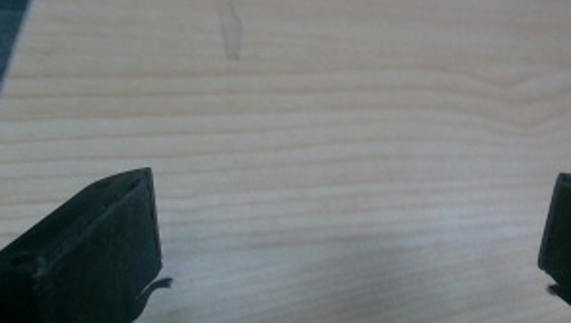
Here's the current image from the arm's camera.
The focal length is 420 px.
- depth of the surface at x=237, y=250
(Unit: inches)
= 4.9
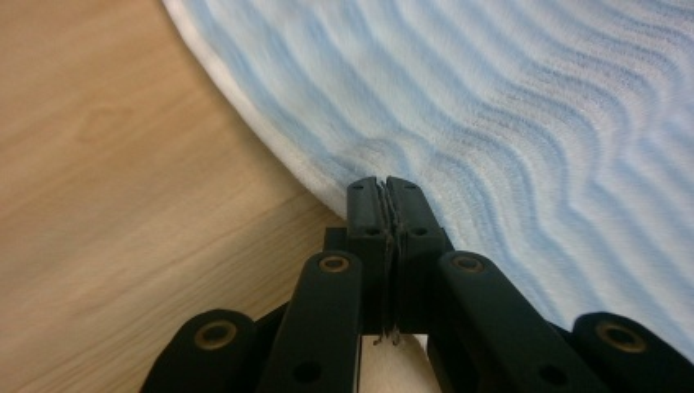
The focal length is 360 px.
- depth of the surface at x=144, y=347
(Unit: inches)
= 4.5
